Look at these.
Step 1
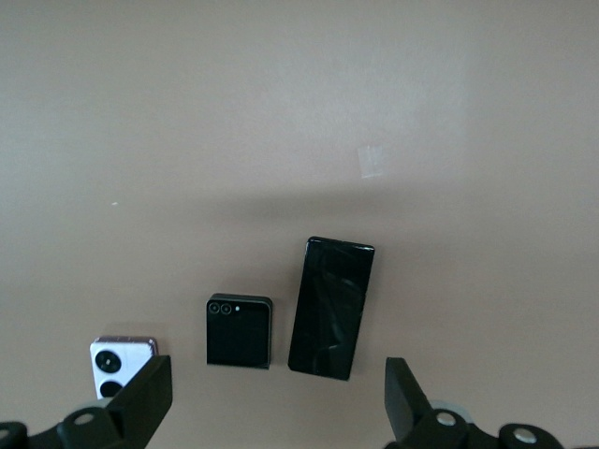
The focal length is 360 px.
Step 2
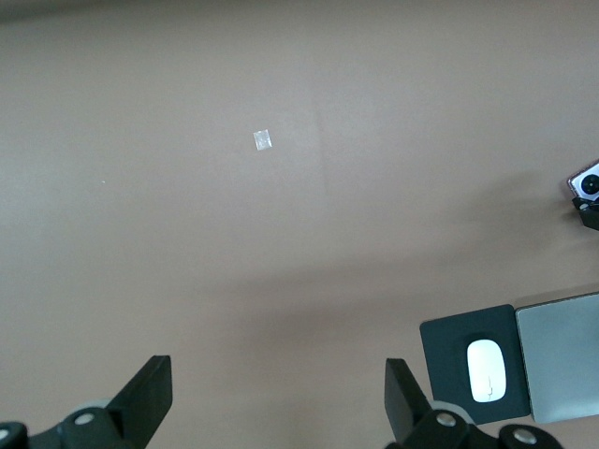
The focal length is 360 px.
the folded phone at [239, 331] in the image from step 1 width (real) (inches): 2.8
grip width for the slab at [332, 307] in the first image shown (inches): 2.7
